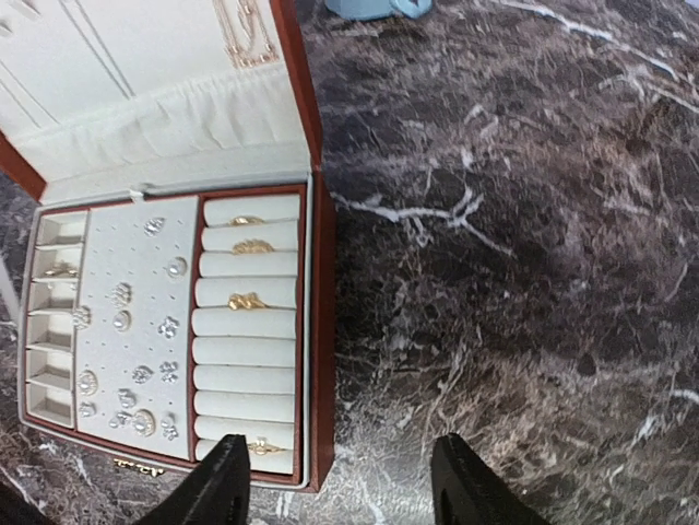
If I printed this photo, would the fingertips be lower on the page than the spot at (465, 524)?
no
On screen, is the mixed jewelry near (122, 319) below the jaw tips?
no
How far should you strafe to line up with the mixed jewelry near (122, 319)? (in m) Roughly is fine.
0.13 m left
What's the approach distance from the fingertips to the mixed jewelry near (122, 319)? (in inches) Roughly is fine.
about 4 in
